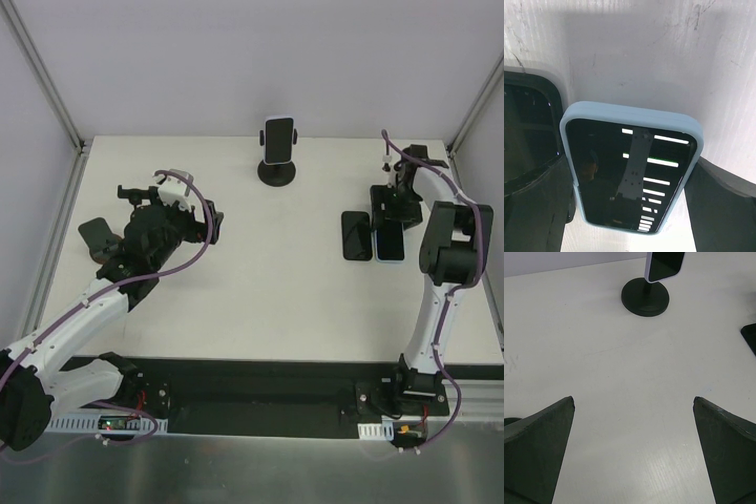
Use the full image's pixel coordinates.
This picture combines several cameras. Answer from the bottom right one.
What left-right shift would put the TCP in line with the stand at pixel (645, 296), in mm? 23 mm to the right
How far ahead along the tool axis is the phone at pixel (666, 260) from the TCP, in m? approximately 0.300 m
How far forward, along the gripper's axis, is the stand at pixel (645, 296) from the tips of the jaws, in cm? approximately 36.3 cm
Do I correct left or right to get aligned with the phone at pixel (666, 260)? right
